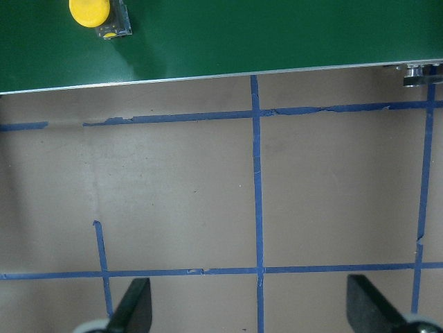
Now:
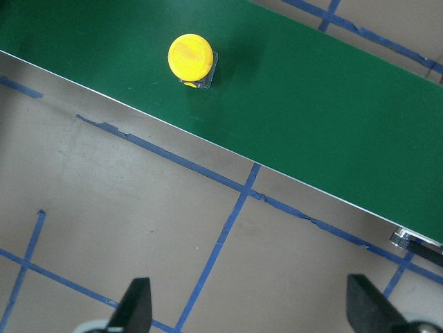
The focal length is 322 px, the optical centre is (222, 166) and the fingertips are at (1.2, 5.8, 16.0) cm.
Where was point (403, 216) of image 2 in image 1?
[407, 51]
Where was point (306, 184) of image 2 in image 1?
[304, 69]
